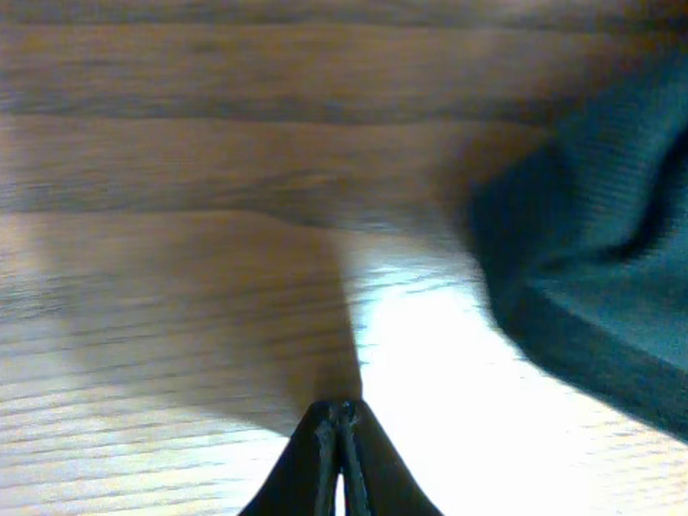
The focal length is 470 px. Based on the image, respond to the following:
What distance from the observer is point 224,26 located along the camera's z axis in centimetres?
6.9

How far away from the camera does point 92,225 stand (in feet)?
0.254

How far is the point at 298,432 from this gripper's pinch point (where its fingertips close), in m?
0.021

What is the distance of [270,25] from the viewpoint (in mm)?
70

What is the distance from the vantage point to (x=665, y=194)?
0.262 feet

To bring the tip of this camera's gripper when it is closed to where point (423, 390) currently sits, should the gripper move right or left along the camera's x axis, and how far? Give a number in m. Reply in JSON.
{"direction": "right", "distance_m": 0.018}

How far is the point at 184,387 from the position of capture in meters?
0.090

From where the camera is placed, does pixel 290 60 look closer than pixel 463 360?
Yes

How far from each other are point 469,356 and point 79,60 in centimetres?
8.4

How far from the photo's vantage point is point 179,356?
0.286 feet

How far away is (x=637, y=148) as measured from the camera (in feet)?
0.252

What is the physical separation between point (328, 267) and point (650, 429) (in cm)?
8.3

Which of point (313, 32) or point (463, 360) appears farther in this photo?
point (463, 360)

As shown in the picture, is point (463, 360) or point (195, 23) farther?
point (463, 360)

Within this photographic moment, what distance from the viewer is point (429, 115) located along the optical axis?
0.076m

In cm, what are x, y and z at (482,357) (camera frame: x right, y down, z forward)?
(2.7, 2.0, 9.3)

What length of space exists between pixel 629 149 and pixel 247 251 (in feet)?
0.219

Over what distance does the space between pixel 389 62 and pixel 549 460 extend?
0.092 metres

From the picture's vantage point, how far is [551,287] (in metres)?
0.086

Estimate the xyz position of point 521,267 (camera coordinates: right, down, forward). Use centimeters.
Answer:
(3.2, 0.2, 8.4)

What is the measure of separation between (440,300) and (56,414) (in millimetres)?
77

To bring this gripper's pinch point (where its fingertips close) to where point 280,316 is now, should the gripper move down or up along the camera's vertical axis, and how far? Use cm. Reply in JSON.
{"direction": "up", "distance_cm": 2.3}

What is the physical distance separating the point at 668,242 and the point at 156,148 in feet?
0.293

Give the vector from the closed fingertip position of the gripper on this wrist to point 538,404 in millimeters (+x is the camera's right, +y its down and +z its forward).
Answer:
(43, -3, 3)

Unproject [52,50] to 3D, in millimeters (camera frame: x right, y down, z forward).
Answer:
(-43, -31, 68)
